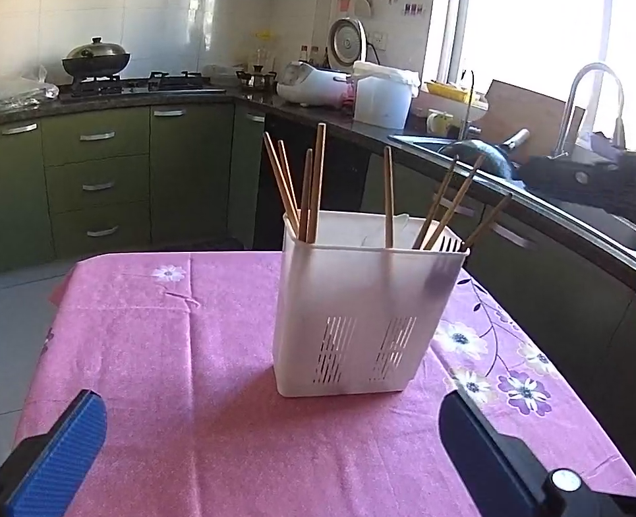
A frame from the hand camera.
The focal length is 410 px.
Question: Please report how much more distance separates the camera from point (280, 101) than from point (546, 53). Give it in cm.
Answer: 39.5

Question: Is distance camera to point (267, 177) smaller than 97cm? True or false?
Answer: False

Question: Which one is closer up, point (345, 355) or point (377, 178)?
Answer: point (345, 355)

Question: Tell me if point (16, 403) is nearer to the camera than 200cm. True or false?
Answer: True

Question: How far apart are point (546, 53) and point (127, 454) in real space, point to point? Give it in cm.
Answer: 170.9

Question: Checking: how far is point (127, 454) from my camera right now? Give it in cm.
Answer: 26.3

Question: What's the length of the vector from point (280, 101) to point (377, 178)? Give it in cm.
Answer: 71.9

